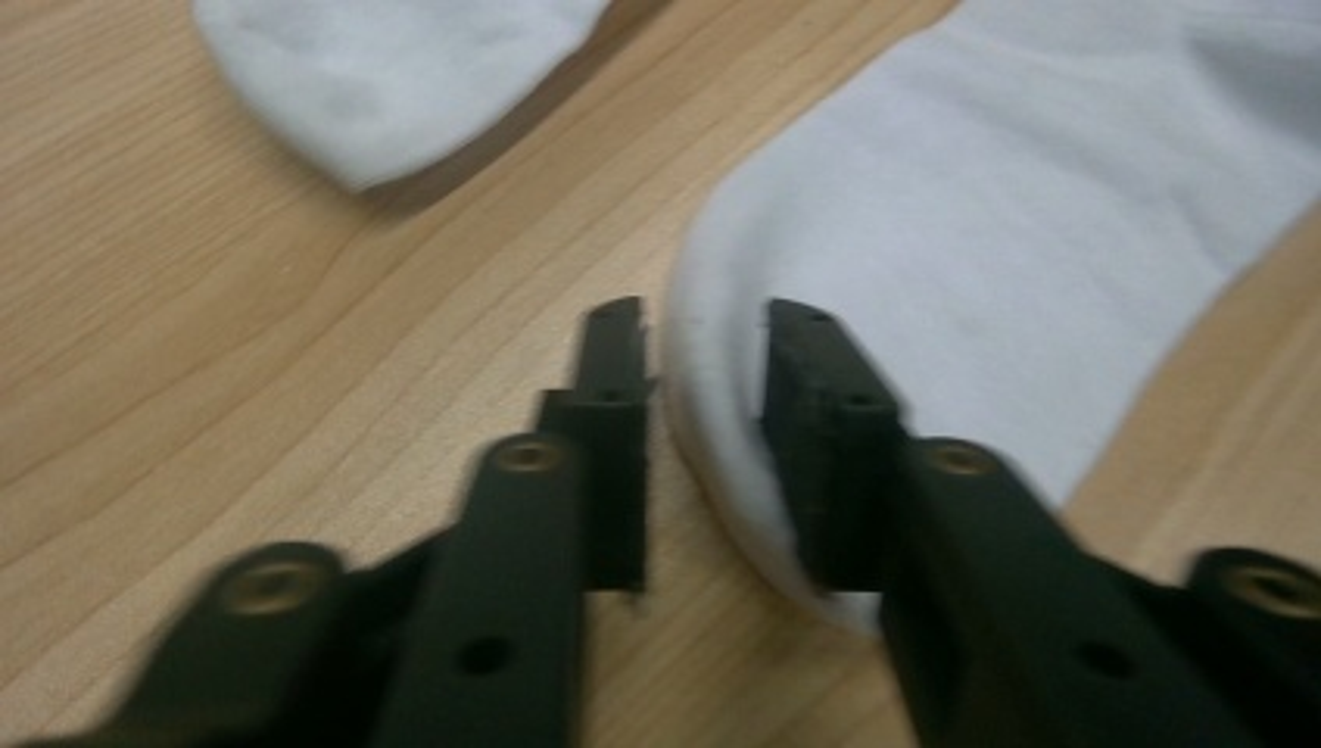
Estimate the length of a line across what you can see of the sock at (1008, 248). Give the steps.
Real size ≈ 8.5 cm
Opposite edges: (870, 69), (1127, 402)
Size in the image = √((1127 - 870)² + (402 - 69)²) = 421 px
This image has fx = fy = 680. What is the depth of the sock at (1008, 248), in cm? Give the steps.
Depth = focal length × real size / size in the image = 680 × 8.5 / 421 = 13.7 cm
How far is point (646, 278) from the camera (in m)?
0.129
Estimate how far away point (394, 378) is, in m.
0.121
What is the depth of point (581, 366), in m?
0.086
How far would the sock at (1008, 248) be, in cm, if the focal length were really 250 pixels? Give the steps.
Depth = focal length × real size / size in the image = 250 × 8.5 / 421 = 5.0 cm
